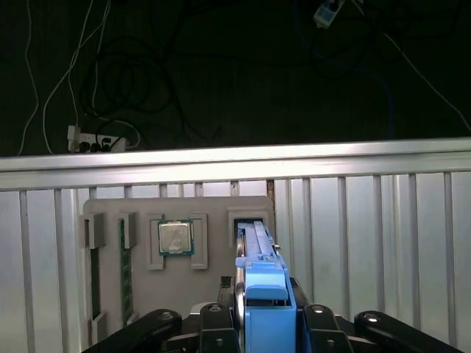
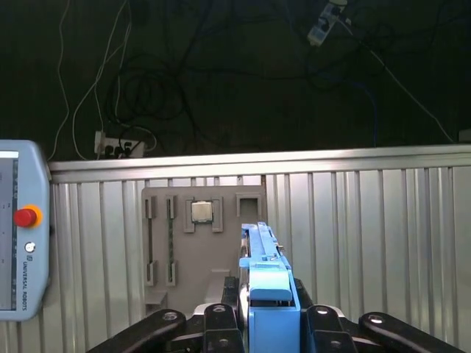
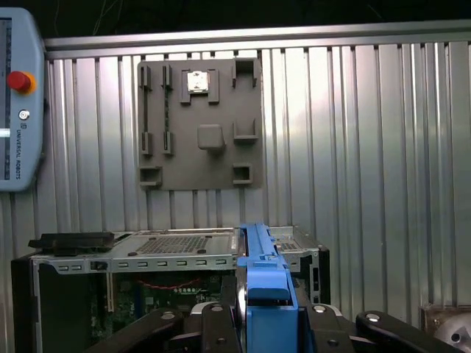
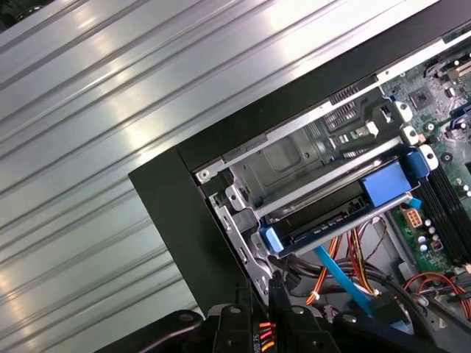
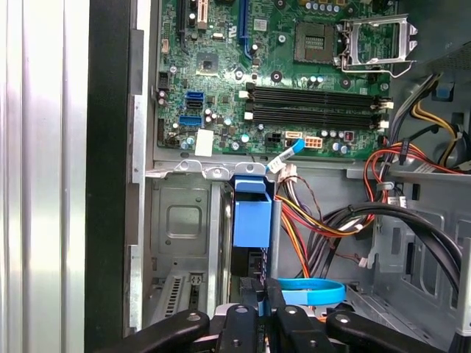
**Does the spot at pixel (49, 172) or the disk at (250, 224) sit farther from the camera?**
the spot at pixel (49, 172)

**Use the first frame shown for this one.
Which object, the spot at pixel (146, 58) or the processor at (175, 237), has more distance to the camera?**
the spot at pixel (146, 58)

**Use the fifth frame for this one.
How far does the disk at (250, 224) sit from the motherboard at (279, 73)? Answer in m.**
approximately 0.20 meters

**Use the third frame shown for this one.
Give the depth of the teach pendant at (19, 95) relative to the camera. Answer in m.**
approximately 0.46 meters

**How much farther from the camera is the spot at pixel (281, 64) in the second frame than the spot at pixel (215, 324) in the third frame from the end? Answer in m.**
1.22 meters

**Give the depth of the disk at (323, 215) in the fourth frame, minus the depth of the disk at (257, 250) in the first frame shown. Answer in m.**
0.03 meters

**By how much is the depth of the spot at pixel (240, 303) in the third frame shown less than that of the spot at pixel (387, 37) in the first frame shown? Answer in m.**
1.04 meters

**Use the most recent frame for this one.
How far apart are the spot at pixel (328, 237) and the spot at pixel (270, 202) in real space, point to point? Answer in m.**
approximately 0.14 meters

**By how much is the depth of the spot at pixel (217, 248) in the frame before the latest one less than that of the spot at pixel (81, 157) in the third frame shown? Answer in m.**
0.32 meters

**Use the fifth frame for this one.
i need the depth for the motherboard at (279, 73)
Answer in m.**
approximately 0.30 meters

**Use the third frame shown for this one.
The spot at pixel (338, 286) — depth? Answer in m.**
approximately 0.50 meters

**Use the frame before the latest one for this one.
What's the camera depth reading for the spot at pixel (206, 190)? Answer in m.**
approximately 0.18 meters

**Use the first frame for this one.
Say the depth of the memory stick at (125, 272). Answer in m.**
approximately 0.30 meters

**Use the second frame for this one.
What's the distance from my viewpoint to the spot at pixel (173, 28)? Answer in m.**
approximately 1.32 meters

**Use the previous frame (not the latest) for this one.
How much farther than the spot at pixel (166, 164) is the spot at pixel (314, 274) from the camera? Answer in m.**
approximately 0.10 meters

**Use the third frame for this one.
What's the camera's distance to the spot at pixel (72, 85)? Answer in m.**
approximately 0.50 meters

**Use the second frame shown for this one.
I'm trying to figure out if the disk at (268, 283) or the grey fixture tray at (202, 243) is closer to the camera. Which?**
the disk

